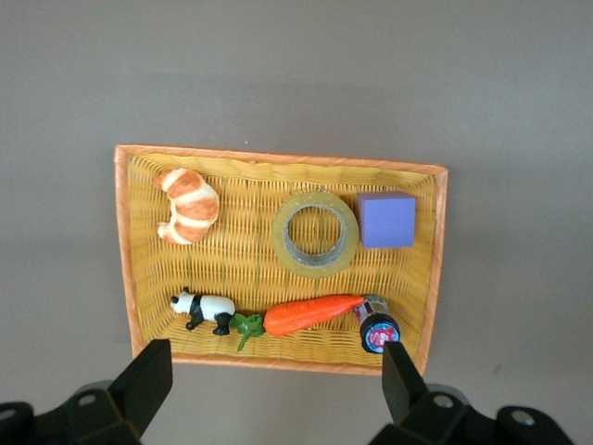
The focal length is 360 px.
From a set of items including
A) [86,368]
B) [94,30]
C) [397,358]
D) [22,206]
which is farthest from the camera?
[86,368]

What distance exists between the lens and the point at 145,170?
44.9 centimetres

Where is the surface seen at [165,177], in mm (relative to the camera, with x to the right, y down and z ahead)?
(-167, -61, 447)

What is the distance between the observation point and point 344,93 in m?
0.463

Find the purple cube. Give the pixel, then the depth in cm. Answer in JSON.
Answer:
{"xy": [385, 221], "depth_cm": 43.0}

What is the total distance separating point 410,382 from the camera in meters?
0.117

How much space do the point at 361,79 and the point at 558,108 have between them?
26.1 cm

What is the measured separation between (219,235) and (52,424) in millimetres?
401

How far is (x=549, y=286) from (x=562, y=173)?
16.3cm

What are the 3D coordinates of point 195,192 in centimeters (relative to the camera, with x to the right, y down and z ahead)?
(-12.8, -4.2, 44.1)

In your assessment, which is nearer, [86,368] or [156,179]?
[156,179]

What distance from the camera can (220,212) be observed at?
1.611 ft

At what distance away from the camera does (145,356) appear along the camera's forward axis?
13.3 centimetres

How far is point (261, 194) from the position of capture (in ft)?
1.596

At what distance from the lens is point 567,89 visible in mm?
461

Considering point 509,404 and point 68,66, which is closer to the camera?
point 68,66

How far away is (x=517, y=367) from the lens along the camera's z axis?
1.813 feet

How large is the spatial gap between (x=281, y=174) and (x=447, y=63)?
0.838 ft

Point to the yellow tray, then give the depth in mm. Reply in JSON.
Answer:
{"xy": [123, 233], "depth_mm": 438}
